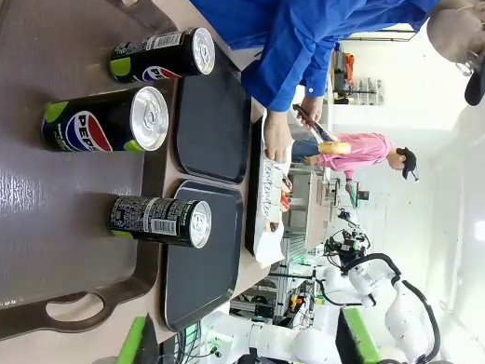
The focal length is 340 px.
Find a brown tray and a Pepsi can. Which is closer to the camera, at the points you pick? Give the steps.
Brown tray: at (40, 248), depth ≈ 29.3 cm
Pepsi can: at (162, 220), depth ≈ 35.1 cm
Comparison: 29.3 < 35.1
Closer: brown tray
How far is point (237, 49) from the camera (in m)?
0.745
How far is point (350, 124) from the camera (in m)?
4.564
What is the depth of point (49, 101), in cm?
28.3
